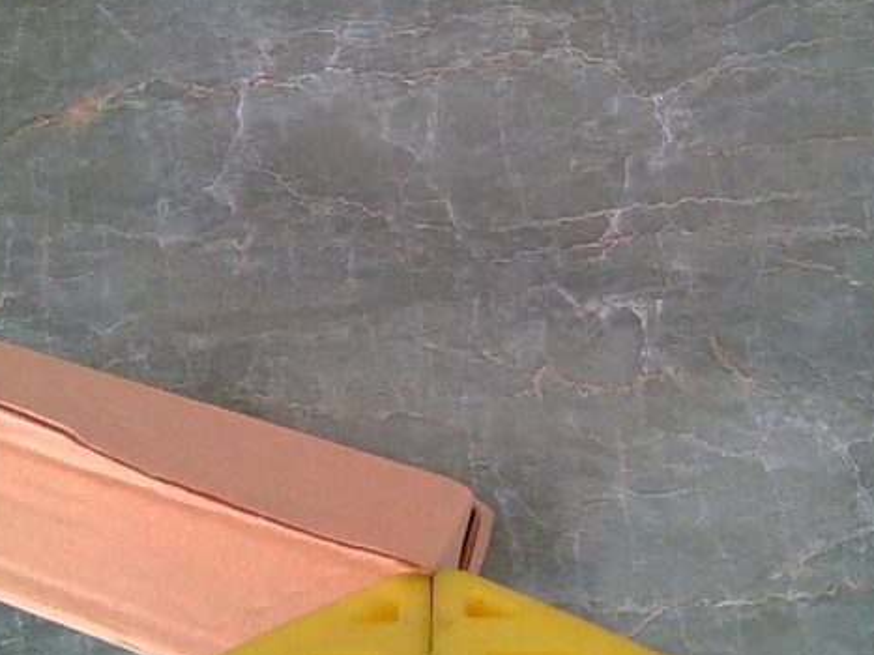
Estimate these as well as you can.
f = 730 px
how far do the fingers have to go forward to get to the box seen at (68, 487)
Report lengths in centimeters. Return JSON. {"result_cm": 2.8}
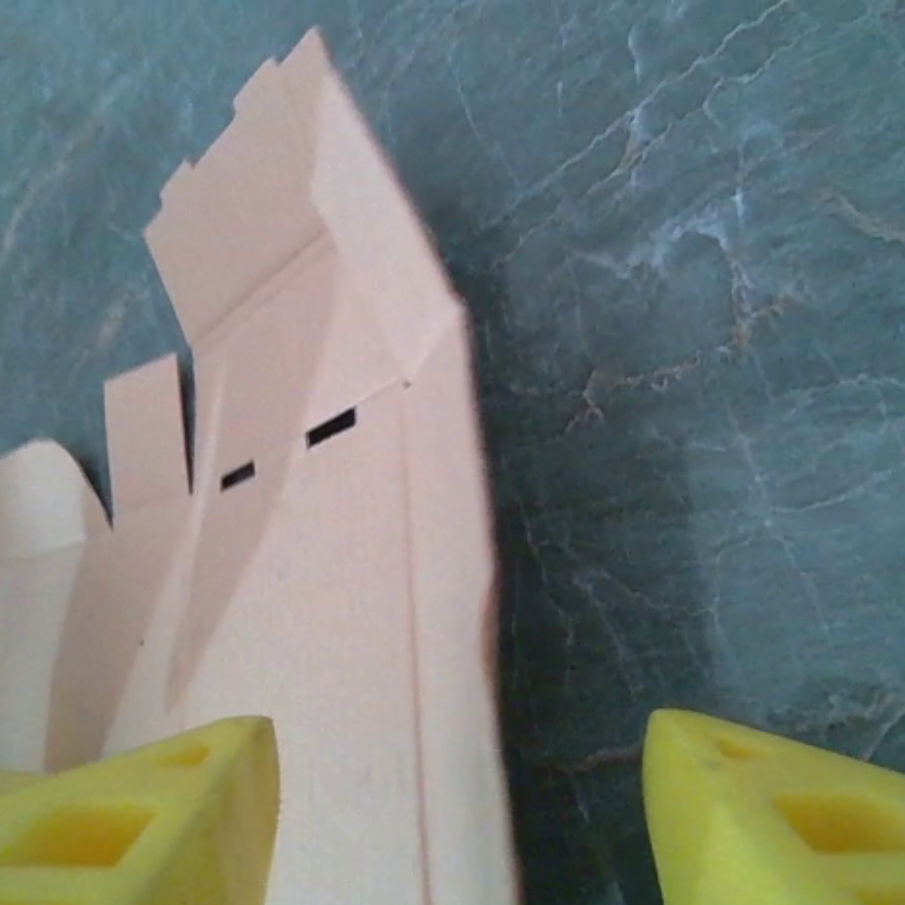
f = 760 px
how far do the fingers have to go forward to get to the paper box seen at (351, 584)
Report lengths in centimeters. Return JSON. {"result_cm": 6.9}
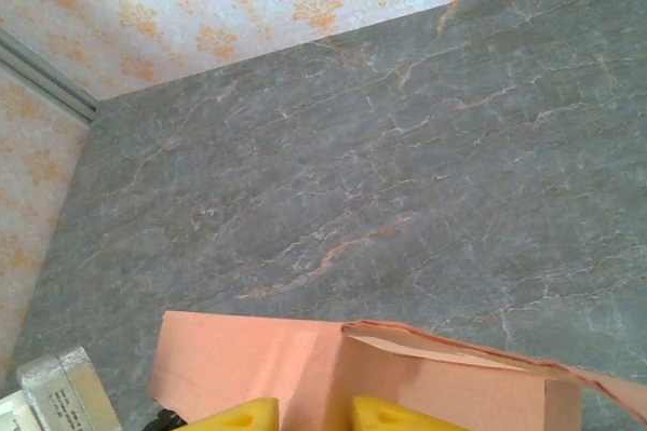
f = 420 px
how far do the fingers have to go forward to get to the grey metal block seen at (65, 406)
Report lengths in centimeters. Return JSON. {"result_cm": 4.6}
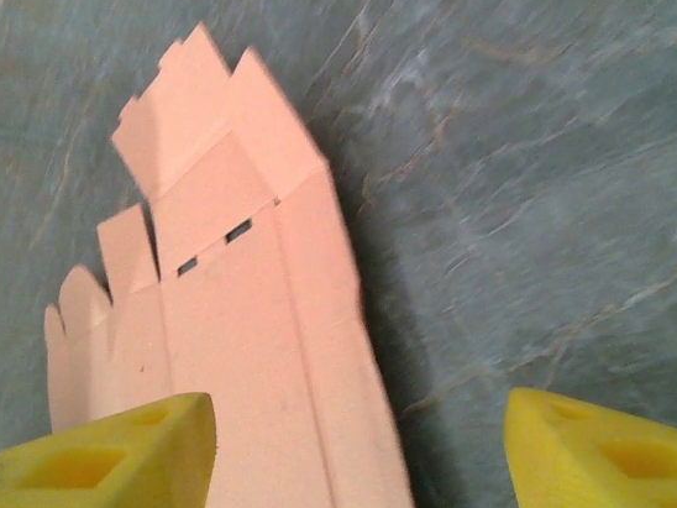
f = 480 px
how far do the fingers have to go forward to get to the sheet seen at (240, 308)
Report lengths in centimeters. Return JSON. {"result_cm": 9.1}
